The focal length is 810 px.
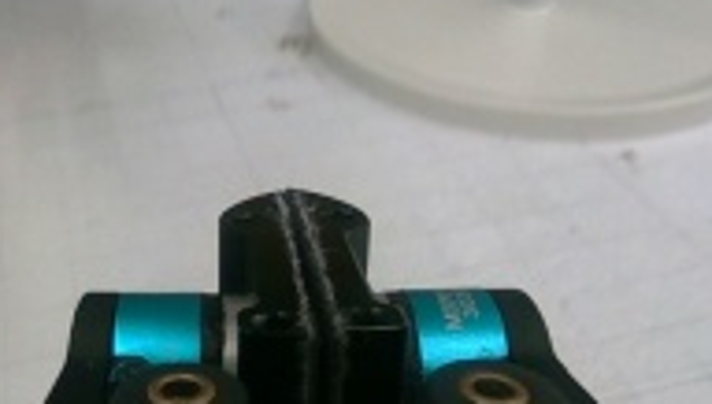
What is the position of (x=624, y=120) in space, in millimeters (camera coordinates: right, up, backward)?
(96, 30, -321)

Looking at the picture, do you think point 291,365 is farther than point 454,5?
No

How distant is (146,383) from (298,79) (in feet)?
0.982

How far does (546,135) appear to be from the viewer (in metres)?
0.324

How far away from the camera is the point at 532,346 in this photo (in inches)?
3.38

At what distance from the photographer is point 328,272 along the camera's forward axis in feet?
0.282

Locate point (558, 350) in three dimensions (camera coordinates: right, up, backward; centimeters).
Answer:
(5.6, -4.2, -24.1)

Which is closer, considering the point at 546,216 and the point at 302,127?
the point at 546,216

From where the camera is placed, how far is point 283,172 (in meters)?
0.303

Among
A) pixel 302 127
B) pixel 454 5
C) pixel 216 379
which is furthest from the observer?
pixel 454 5

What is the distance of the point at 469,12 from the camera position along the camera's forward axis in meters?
0.390

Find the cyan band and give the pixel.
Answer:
[457, 328]

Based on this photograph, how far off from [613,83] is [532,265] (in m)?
0.103

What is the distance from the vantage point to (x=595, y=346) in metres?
0.243

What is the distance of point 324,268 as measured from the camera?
87 millimetres

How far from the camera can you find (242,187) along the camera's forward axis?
29.5 centimetres

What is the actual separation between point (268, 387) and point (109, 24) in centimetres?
36.7

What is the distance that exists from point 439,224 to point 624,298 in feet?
0.199
